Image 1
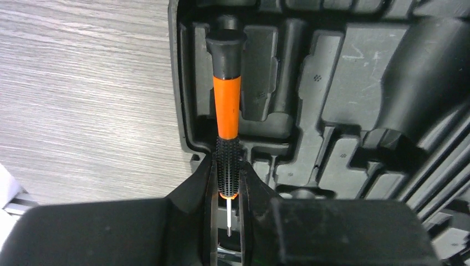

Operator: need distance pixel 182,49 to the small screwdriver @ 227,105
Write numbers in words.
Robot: Thirty-five millimetres
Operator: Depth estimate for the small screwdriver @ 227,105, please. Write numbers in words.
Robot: One hundred one millimetres
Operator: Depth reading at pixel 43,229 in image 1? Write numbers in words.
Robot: Thirty-two millimetres
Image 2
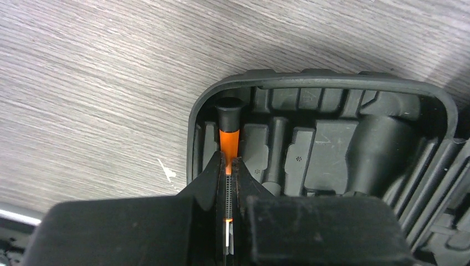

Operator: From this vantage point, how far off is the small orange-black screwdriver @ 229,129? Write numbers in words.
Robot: One hundred thirty-one millimetres
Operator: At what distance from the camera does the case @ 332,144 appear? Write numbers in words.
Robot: One hundred fifty-one millimetres
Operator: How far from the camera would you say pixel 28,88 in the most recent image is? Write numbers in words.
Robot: One hundred sixty-three millimetres
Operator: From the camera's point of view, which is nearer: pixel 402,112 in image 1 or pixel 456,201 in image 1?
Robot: Pixel 402,112 in image 1
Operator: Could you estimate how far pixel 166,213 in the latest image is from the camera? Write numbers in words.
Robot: Thirty-six millimetres
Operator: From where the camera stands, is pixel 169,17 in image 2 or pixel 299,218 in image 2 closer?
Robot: Pixel 299,218 in image 2
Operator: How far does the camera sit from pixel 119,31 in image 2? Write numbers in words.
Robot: One hundred forty-one millimetres
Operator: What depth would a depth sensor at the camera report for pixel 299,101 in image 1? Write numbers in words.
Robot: One hundred twenty-three millimetres
